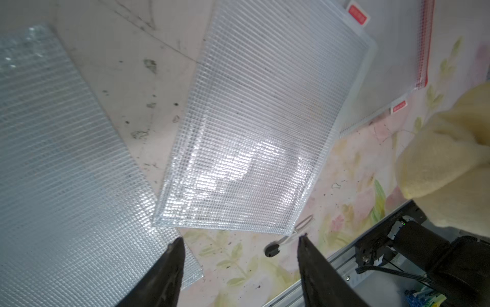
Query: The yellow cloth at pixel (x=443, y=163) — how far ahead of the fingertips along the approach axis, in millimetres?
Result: Around 37 mm
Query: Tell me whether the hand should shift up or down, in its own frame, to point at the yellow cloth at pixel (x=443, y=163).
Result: Up
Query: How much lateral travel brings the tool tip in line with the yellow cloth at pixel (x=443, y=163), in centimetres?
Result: 13.5 cm to the right
